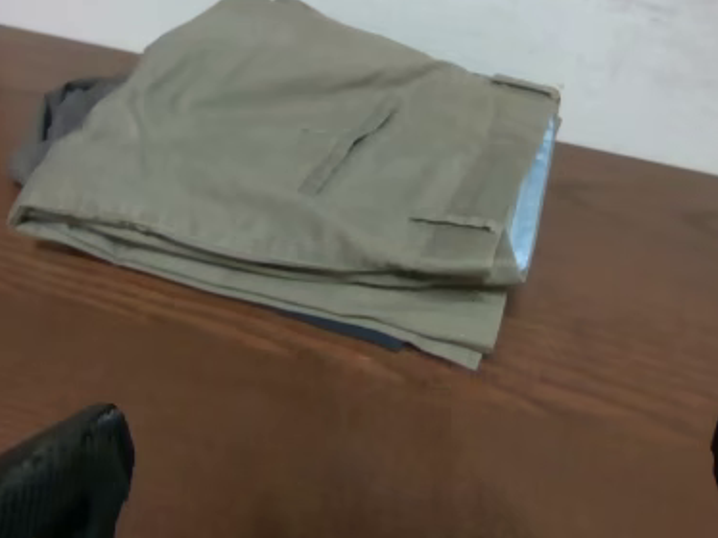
Input: Could you work out how far sideways the hand must move to line up with the khaki fabric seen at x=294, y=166?
[A] 3in to the right [B] 3in to the left
Output: [B] 3in to the left
Input: What distance separates the khaki fabric from the camera?
[A] 9in [B] 14in
Output: [B] 14in
